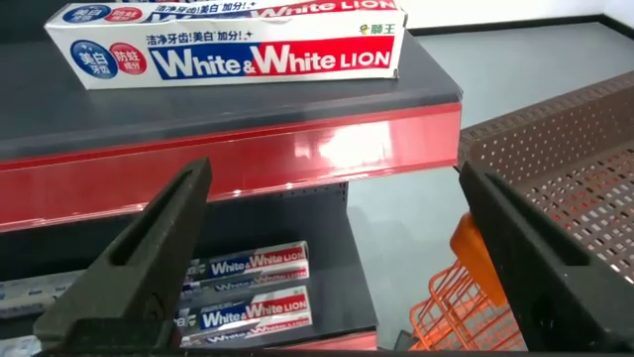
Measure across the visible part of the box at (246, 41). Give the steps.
Physical span: about 21.5 cm
Endpoints: (57, 47), (403, 37)
Span in pixels = sqrt((403 - 57)^2 + (47 - 37)^2) = 346 px
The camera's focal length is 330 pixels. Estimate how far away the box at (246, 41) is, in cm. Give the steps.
Distance = focal length * physical span / span in pixels = 330 * 21.5 / 346 = 20.5 cm
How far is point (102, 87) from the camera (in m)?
0.224
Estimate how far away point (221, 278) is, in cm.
52.9
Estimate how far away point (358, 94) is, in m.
0.211
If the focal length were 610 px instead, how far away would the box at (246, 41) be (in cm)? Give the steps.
Distance = focal length * physical span / span in pixels = 610 * 21.5 / 346 = 37.9 cm
